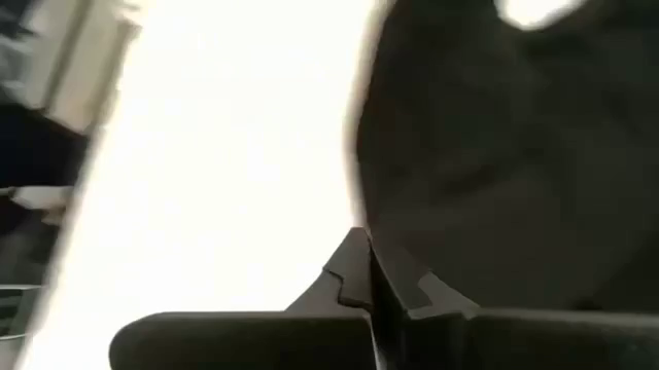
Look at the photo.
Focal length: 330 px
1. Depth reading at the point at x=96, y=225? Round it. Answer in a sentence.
Along the camera's viewing axis, the point at x=96, y=225 is 13 inches out.
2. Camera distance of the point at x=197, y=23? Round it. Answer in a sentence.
Seen from the camera, the point at x=197, y=23 lies at a depth of 14 inches.
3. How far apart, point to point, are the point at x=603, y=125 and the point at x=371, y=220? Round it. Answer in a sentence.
Measured in 3D, the distance from the point at x=603, y=125 to the point at x=371, y=220 is 7 inches.
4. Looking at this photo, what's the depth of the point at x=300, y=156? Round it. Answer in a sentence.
The depth of the point at x=300, y=156 is 11 inches.
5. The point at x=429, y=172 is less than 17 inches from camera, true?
Yes
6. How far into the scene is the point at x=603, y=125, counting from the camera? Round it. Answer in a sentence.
The camera sees the point at x=603, y=125 at a depth of 9 inches.
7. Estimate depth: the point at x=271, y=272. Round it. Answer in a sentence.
The scene depth at the point at x=271, y=272 is 10 inches.
